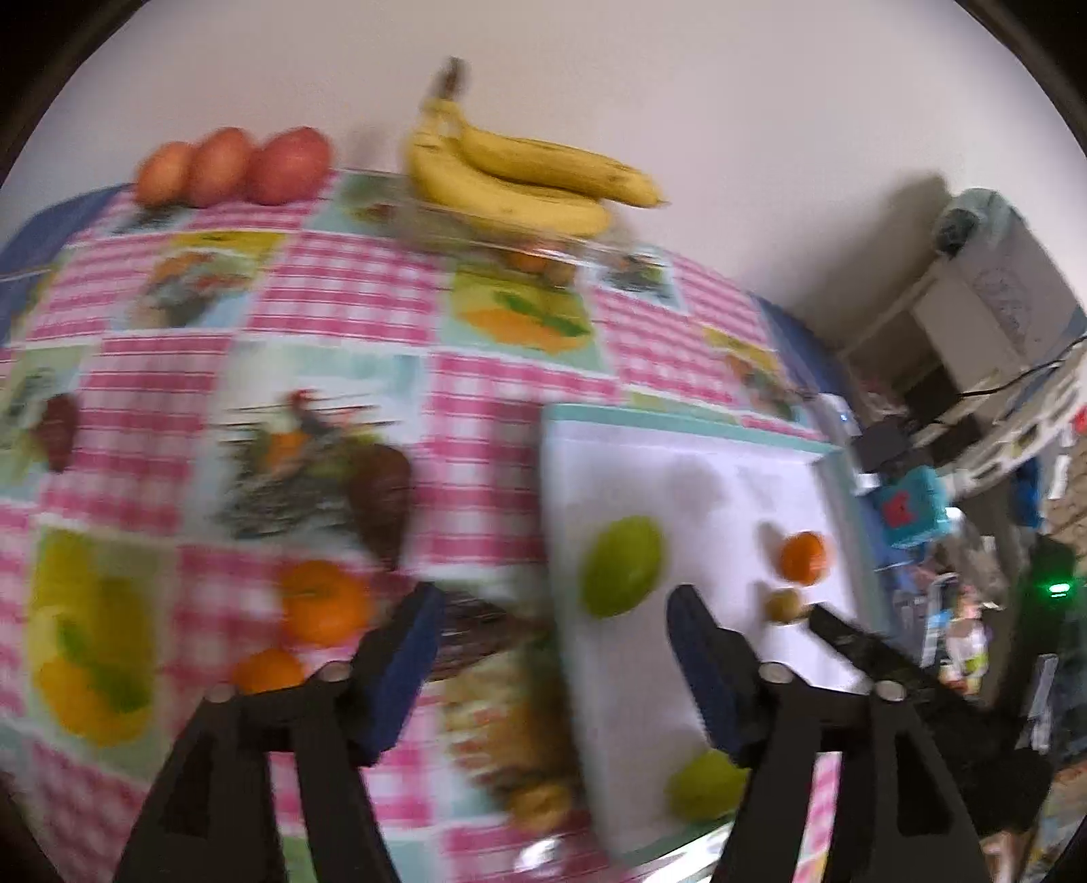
Input: Spin the picture a full turn in its own plane. Which side of the dark wrinkled fruit @ column 379, row 476 is the green fruit @ column 620, row 571 on then, left or right?
Output: Right
Input: After the dark wrinkled fruit @ column 379, row 476 and the green fruit @ column 620, row 571 trade places, the green fruit @ column 620, row 571 ends up on which side of where it started in the image, left or right?
Output: Left
